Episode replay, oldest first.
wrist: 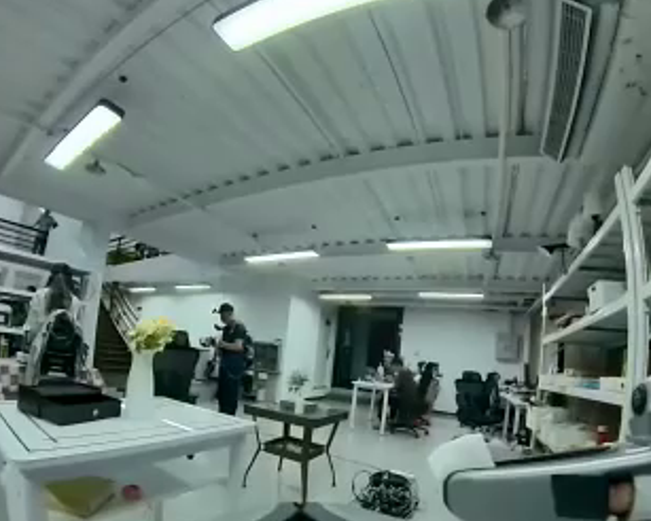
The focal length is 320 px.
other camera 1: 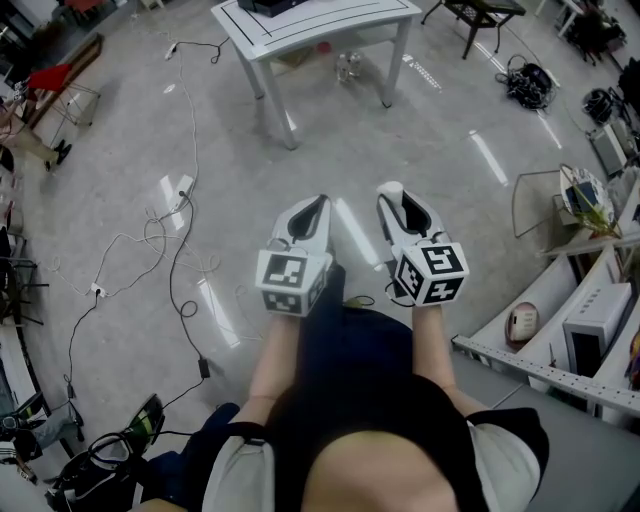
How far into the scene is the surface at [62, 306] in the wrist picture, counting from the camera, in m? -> 1.73 m
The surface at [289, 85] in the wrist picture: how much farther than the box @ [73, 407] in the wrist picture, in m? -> 1.56 m
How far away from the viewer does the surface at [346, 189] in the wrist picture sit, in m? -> 3.62 m
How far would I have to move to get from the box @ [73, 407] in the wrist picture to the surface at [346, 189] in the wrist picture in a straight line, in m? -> 3.31 m
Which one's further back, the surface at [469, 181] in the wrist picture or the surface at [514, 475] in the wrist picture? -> The surface at [469, 181] in the wrist picture
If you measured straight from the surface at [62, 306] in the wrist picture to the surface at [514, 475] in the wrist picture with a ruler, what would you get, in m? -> 2.44 m
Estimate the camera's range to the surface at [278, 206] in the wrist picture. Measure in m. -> 4.14 m
